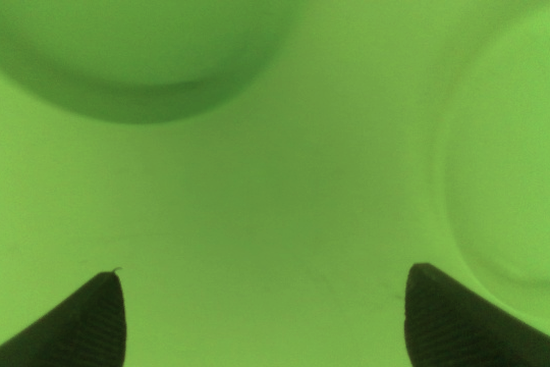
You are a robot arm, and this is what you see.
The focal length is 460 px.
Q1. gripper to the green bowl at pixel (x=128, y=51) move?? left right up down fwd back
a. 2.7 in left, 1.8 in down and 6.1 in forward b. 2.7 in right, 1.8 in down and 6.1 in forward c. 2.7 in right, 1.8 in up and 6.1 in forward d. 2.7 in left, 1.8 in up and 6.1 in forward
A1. d

